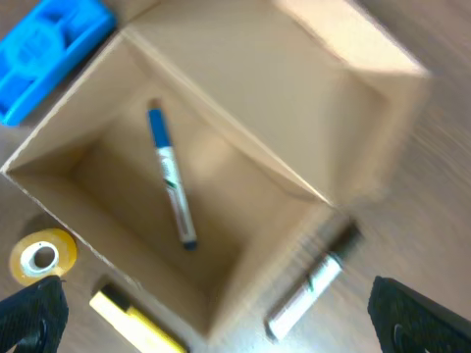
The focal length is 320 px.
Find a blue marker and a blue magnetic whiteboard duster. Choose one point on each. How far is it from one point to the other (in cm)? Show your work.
Blue marker: pixel (157, 119), depth ≈ 31.3 cm
Blue magnetic whiteboard duster: pixel (65, 25), depth ≈ 29.6 cm
Difference in the image plane ≈ 11.9 cm
Depth difference = 31.3 - 29.6 = 1.7 cm
Distance = √(difference in the image plane² + depth difference²) = √(11.9² + 1.7²) = 12.0 cm
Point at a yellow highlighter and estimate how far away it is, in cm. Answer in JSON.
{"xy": [132, 325], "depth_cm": 31.1}
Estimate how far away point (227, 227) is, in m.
0.320
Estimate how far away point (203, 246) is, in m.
0.320
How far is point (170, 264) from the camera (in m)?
0.316
